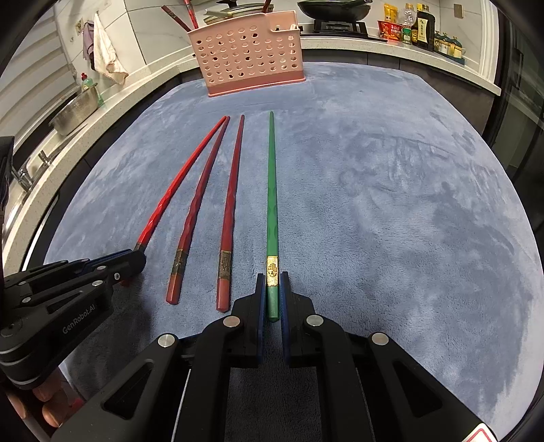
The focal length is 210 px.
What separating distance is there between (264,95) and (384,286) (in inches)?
12.30

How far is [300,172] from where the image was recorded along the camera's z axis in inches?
6.89

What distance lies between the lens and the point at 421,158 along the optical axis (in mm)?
165

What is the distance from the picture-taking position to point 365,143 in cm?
18.6

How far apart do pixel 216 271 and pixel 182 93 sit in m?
0.481

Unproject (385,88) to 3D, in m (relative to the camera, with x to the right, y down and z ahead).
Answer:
(0.194, -0.243, 0.268)

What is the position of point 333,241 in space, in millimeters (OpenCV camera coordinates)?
(39, 9, 135)

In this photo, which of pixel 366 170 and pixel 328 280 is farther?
pixel 366 170

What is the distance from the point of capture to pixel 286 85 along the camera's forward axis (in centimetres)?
30.4

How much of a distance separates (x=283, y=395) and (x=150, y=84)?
763 millimetres

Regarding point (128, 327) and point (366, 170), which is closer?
point (128, 327)

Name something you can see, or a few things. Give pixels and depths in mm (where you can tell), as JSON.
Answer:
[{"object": "steel bowl", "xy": [74, 112]}, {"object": "wok", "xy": [333, 8]}, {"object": "sink tap", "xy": [24, 173]}, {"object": "green chopstick", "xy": [272, 190], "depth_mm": 168}, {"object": "pink perforated utensil holder", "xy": [248, 51], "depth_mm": 257}]

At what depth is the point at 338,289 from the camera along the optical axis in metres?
0.117

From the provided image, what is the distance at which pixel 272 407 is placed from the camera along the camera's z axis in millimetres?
84

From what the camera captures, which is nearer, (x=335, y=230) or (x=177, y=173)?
(x=335, y=230)

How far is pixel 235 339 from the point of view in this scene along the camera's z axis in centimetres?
6.9

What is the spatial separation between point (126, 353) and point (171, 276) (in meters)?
0.075

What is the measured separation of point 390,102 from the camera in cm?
23.6
